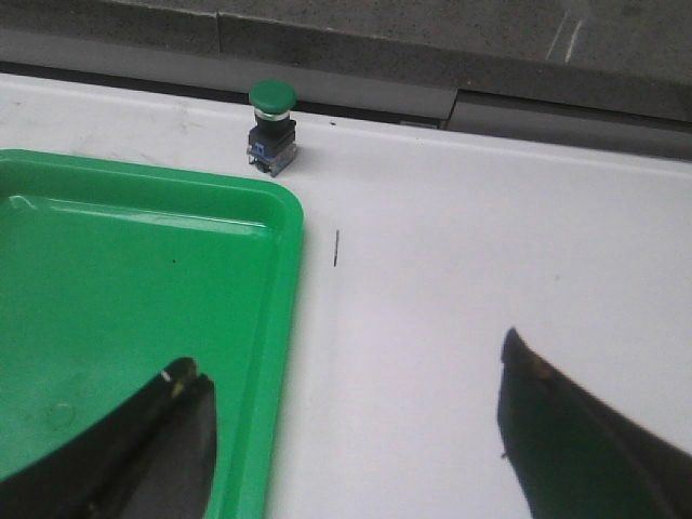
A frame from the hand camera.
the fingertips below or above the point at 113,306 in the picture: below
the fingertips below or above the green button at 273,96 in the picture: below
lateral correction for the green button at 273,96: left
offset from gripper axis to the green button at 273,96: left by 6.2 cm, up by 3.3 cm
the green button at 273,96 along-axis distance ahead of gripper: 34.6 cm
